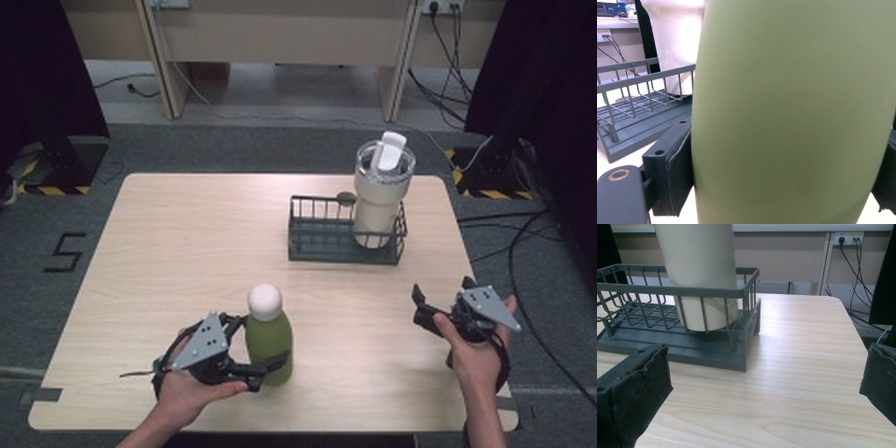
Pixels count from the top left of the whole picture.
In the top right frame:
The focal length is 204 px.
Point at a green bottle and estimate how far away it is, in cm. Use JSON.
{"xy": [794, 112], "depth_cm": 5.3}
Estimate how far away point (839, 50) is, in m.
0.050
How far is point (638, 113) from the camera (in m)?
0.328
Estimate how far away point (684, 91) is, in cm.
35.4
